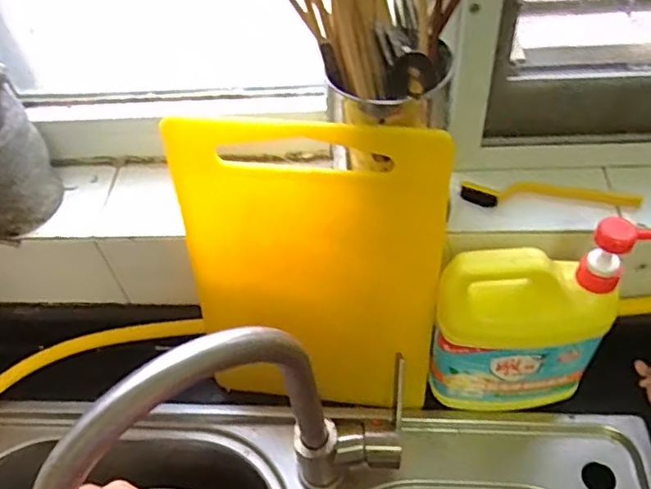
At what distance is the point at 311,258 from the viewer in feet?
1.710

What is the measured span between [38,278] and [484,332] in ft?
1.825

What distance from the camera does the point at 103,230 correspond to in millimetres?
585

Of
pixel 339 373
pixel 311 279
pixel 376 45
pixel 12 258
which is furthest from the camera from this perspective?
pixel 12 258

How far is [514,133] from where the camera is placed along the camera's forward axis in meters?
0.566

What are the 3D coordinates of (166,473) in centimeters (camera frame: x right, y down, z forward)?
(-18.7, 26.8, 69.5)

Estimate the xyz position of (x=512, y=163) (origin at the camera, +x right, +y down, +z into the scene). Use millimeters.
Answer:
(182, -79, 579)

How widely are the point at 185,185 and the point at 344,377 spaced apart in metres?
0.249

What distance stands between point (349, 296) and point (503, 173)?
0.198 m

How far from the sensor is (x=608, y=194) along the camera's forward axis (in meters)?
0.550

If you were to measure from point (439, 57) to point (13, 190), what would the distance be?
1.310 feet

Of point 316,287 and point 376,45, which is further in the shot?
point 316,287

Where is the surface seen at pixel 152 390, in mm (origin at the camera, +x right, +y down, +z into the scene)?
(-95, 80, 325)

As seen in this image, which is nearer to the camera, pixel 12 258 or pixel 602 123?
pixel 602 123

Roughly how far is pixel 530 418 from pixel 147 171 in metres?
0.478

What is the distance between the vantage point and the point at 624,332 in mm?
634

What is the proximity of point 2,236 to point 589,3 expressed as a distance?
752 mm

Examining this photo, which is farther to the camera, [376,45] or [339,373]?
[339,373]

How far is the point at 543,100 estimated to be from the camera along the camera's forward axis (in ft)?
1.804

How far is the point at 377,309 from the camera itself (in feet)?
1.767

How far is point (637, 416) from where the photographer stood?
585 mm

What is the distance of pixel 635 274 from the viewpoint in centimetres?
56.8

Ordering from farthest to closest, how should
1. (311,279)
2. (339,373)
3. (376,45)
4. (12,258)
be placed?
(12,258) → (339,373) → (311,279) → (376,45)
